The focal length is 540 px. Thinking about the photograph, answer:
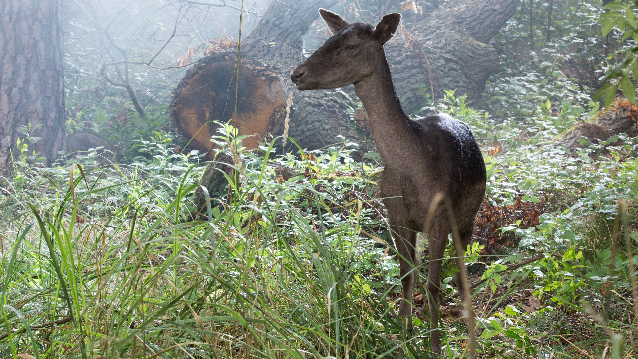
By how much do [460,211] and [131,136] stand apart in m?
7.06

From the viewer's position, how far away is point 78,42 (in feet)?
50.0

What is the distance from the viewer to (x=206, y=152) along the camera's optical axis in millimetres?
5558

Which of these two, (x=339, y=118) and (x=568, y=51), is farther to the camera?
(x=568, y=51)

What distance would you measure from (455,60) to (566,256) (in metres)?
7.19

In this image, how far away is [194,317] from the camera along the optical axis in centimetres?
163

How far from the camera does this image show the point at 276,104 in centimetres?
673

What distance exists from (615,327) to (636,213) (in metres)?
1.51

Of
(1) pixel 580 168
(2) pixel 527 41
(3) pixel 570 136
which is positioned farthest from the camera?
(2) pixel 527 41

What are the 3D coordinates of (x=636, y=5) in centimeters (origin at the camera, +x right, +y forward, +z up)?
(80, 129, 44)

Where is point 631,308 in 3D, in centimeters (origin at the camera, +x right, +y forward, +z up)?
(162, 271, -67)

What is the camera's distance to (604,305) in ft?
8.57

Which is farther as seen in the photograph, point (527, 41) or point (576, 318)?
point (527, 41)

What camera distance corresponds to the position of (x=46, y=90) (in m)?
7.73

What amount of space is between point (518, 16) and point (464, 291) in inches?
518

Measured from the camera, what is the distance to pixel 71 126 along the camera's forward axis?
30.1ft

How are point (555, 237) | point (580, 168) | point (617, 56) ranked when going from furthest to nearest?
point (617, 56) > point (580, 168) > point (555, 237)

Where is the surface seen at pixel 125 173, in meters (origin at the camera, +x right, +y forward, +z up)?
(-1.03, 3.01, 0.03)

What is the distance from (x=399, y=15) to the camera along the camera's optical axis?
2.94 m

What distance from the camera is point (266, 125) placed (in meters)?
6.78

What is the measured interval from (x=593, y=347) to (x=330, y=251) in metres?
1.30

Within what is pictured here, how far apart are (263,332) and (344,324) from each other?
1.54ft
